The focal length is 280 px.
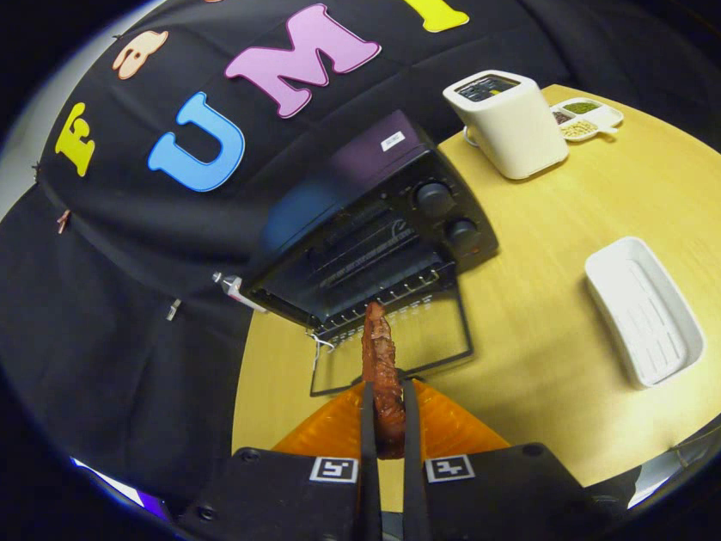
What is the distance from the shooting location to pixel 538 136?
0.289 metres

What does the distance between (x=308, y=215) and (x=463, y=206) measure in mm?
181

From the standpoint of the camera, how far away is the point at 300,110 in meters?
0.624

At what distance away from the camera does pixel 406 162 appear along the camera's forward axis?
24.0 cm

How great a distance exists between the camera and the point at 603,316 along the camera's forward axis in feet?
0.627

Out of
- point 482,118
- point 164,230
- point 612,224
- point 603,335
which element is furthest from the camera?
point 164,230

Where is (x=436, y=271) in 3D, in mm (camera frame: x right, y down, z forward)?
(97, 1, 348)

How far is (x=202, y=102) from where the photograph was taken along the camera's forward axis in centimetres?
55.6

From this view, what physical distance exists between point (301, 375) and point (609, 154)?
0.693 metres

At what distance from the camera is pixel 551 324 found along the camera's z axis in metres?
0.239

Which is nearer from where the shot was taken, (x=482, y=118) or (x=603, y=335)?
(x=603, y=335)

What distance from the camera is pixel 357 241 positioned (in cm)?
47.5

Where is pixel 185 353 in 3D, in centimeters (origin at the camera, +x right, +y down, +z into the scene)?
(-62.4, 33.0, 80.9)

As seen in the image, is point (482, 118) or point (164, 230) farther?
point (164, 230)

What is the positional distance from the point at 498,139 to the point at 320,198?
26.3 centimetres

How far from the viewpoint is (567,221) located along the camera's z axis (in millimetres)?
285

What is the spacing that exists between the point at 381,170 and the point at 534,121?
240 millimetres

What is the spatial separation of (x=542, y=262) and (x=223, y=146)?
82.9cm

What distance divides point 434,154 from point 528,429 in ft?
1.025

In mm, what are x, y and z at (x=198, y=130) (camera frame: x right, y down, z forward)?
(-483, -459, 615)

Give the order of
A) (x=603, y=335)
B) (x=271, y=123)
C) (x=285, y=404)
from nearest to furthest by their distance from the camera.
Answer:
(x=603, y=335) → (x=285, y=404) → (x=271, y=123)

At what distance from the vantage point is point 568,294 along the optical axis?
0.240m

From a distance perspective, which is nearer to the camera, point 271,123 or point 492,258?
point 492,258
